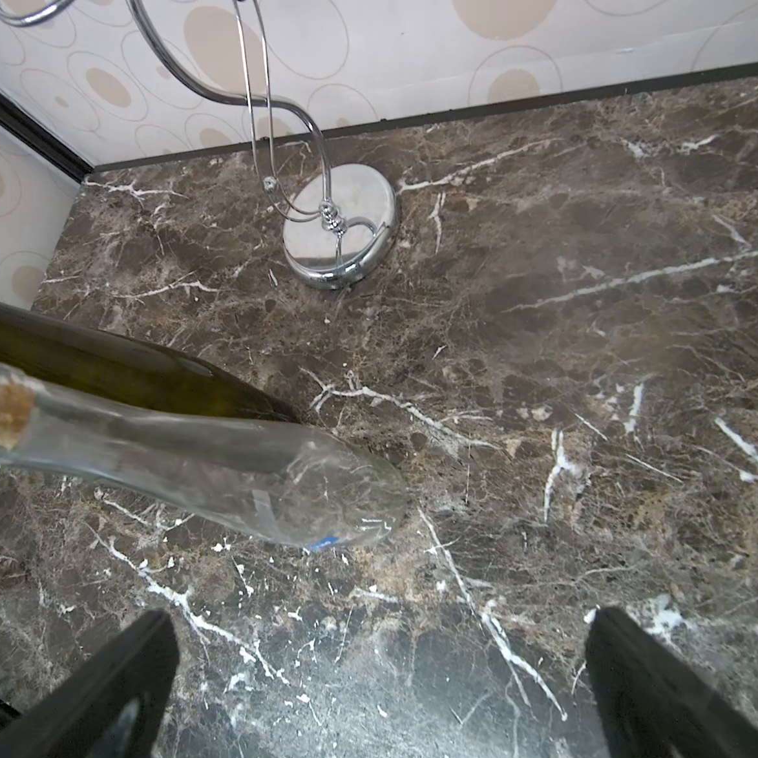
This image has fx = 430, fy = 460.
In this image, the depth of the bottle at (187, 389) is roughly 0.318 meters.
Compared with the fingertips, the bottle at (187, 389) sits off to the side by 0.145 meters to the left.
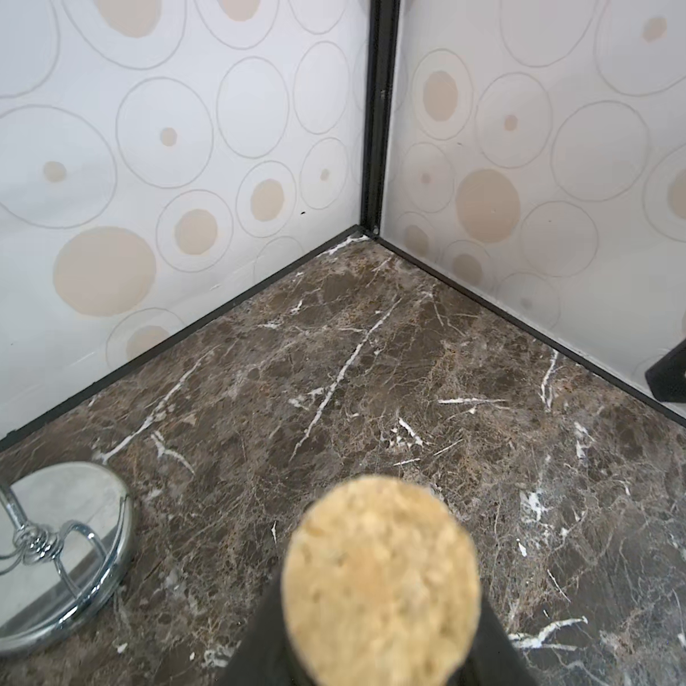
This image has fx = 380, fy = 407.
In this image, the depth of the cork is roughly 0.063 meters.
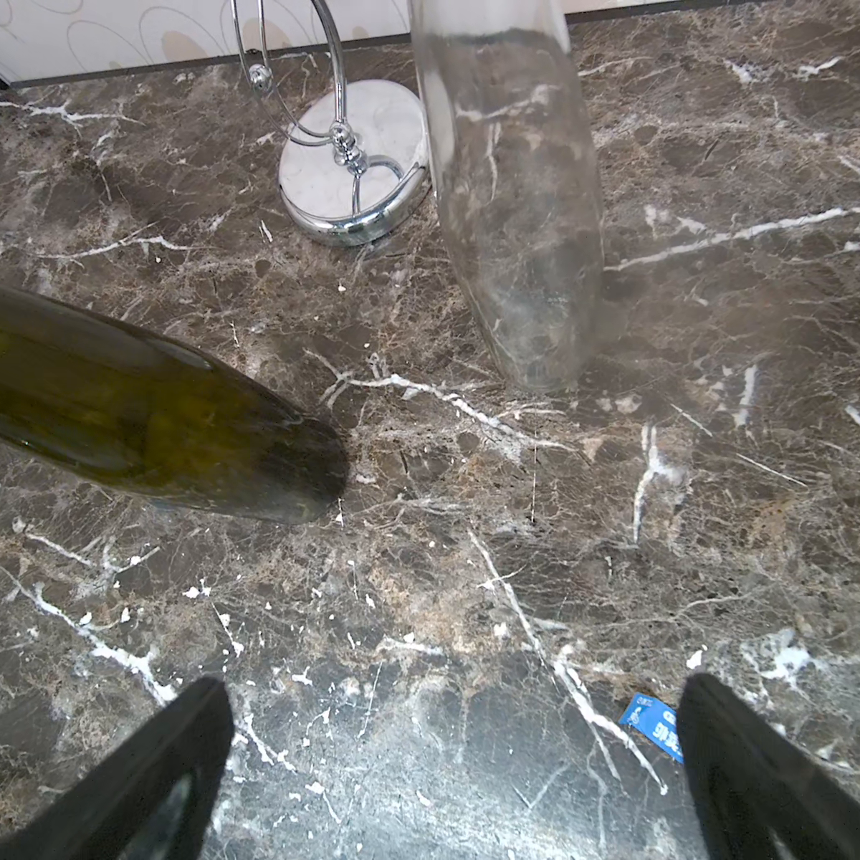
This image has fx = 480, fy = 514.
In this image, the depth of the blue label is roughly 0.274 meters.
